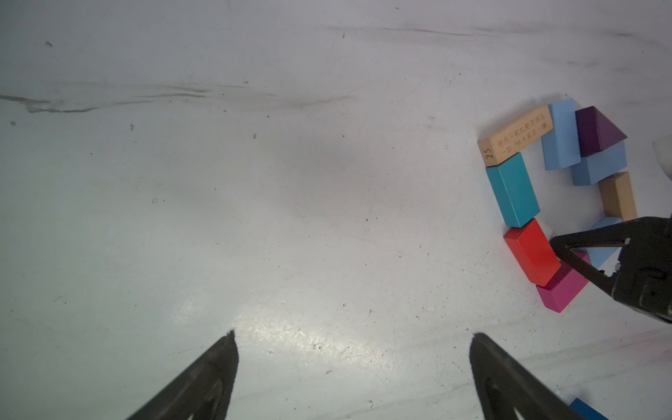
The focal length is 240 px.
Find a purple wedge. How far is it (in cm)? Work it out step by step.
Pixel: (596, 129)
Endpoints: (589, 106), (605, 149)
Size in the image = sqrt((605 - 589)**2 + (149 - 106)**2) = 46 px
Actual size ~ 4.1 cm
Distance = focal length * actual size / size in the image = 240 * 4.1 / 46 = 21.4 cm
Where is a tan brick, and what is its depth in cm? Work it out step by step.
Pixel: (517, 136)
Endpoints: (482, 156), (550, 115)
Size in the image = sqrt((550 - 482)**2 + (156 - 115)**2) = 79 px
Actual size ~ 7.7 cm
Distance = focal length * actual size / size in the image = 240 * 7.7 / 79 = 23.4 cm
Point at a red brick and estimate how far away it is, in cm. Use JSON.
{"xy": [533, 251], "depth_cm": 22.3}
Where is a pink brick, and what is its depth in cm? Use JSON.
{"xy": [562, 287], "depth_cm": 23.6}
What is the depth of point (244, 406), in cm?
17.6
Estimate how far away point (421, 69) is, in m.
0.20
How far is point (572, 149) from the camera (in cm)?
23.0
